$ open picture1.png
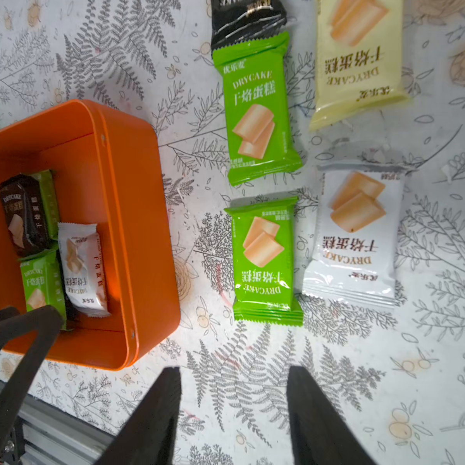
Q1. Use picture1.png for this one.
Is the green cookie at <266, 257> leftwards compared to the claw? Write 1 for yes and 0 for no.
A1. 0

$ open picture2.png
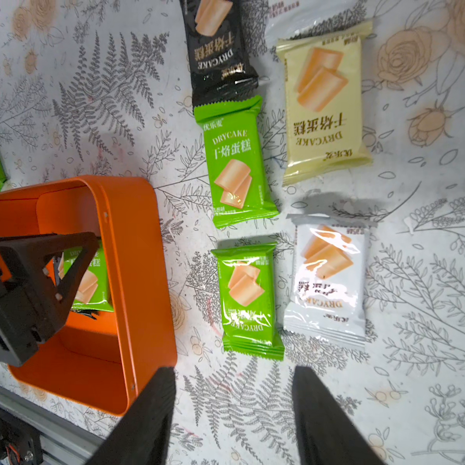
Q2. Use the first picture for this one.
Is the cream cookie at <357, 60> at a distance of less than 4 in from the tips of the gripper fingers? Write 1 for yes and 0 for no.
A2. 0

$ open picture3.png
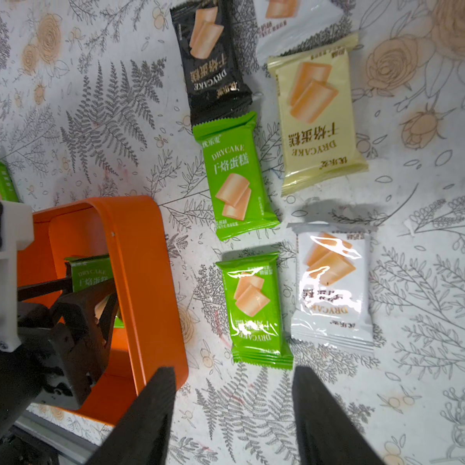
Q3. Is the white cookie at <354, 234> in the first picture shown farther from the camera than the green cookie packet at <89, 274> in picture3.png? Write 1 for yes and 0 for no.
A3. 0

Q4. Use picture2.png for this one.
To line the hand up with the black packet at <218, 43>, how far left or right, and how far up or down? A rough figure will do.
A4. 0 in to the left and 5 in up

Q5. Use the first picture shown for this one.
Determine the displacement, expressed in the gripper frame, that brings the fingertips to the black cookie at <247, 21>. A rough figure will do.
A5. 0 in to the right, 5 in up and 6 in forward

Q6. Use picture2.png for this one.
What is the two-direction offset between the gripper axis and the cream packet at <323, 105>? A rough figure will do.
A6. 2 in to the right and 3 in up

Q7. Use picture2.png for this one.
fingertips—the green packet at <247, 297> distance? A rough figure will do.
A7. 4 in

